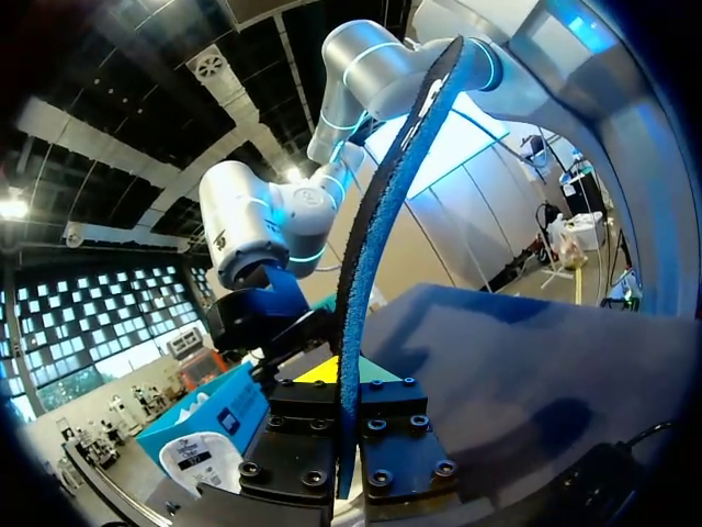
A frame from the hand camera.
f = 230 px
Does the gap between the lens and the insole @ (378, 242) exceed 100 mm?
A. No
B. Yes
A
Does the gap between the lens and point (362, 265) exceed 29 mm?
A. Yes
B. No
A
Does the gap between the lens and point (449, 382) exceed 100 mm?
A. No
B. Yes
B
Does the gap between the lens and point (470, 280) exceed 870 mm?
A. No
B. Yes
B
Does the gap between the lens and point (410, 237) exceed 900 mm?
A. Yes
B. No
A
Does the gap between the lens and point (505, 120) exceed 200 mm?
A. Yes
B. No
A
